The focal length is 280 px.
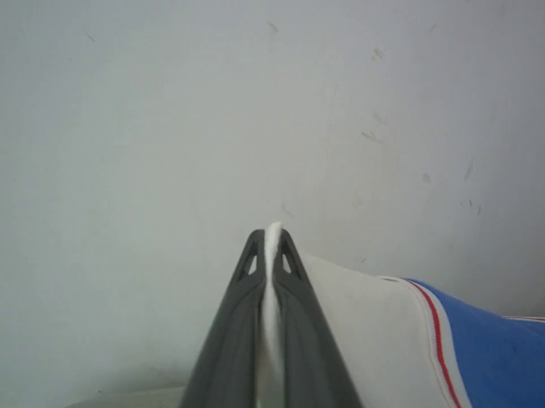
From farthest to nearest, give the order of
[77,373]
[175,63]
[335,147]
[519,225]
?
[77,373] > [519,225] > [335,147] > [175,63]

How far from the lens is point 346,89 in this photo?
0.325 meters

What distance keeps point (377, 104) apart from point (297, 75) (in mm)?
103

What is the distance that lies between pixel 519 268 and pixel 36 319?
0.771 meters

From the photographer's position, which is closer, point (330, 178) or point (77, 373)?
point (330, 178)

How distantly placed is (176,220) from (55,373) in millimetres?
365

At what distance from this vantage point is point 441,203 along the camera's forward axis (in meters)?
0.385

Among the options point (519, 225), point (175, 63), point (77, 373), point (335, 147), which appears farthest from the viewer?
point (77, 373)

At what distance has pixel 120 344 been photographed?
0.473 metres

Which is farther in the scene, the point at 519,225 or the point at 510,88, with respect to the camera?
the point at 519,225

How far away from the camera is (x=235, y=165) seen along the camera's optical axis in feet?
1.194

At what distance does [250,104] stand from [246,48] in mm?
61

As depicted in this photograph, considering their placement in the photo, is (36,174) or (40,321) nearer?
(36,174)

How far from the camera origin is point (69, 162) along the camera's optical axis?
356 millimetres

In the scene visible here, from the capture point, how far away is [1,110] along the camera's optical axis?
322 mm

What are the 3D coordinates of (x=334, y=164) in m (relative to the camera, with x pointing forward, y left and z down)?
(0.362, -0.080, -0.052)

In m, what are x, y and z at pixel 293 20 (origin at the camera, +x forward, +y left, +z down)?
(0.303, -0.023, -0.206)

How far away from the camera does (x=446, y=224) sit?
400mm

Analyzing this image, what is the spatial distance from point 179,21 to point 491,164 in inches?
16.83

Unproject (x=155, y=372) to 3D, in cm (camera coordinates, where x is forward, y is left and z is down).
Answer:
(50.5, 20.9, 30.1)

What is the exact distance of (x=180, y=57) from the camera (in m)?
0.311

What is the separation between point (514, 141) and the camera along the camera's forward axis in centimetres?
34.7

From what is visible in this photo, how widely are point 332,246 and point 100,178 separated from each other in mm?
333
